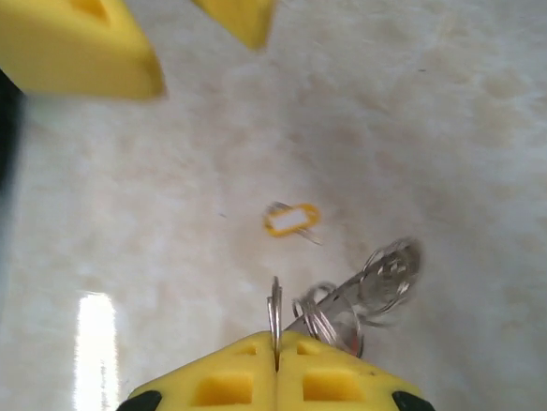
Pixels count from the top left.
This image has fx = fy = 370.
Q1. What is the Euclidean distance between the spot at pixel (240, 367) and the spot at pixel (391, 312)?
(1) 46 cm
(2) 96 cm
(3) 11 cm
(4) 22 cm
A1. (4) 22 cm

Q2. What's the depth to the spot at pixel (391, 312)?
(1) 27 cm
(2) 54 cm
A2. (1) 27 cm

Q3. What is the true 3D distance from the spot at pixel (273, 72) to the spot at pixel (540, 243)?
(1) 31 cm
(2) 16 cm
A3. (1) 31 cm

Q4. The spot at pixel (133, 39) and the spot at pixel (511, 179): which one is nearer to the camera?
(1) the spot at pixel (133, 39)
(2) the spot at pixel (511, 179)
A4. (1) the spot at pixel (133, 39)

